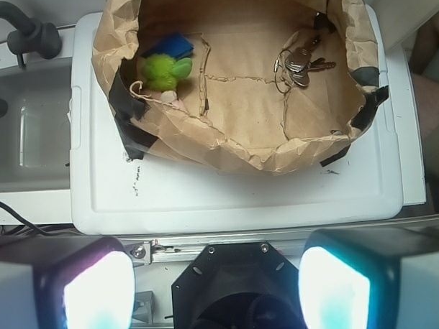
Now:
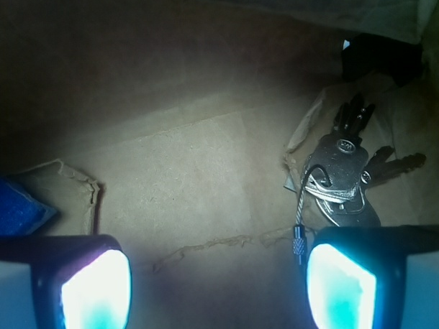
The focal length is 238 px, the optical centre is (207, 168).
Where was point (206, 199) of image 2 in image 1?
[248, 61]
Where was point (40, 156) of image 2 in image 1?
[187, 32]
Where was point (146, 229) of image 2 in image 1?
[223, 67]
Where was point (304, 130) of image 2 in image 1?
[290, 42]
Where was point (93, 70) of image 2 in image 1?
[219, 2]
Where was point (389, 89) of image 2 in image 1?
[327, 34]
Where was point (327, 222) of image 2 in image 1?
[290, 79]
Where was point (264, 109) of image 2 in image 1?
[278, 33]
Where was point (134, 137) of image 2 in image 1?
[225, 33]
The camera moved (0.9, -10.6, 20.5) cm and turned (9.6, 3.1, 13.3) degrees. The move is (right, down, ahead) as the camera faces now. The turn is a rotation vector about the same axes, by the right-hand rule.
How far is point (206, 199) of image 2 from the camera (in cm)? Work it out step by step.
Same point in image 1: (248, 61)
Lens distortion: small
Without the rotation = (248, 61) rotated by (-9.6, -3.1, -13.3) degrees = (213, 102)
Parallax in y = 102 - 199 = -97 px
Pixels from centre = 102 - 168 = -66 px
Depth = (focal length * move down - pixels from centre * move ahead) / parallax = (238 * (-10.6) - (-66) * 20.5) / (-97) = (-2522.8 - (-1353)) / (-97) = -1169.8 / (-97) = 12.1 cm
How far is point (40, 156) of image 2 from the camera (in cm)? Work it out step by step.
Same point in image 1: (187, 32)
Lens distortion: too large to triangulate
Depth ≈ 11.7 cm
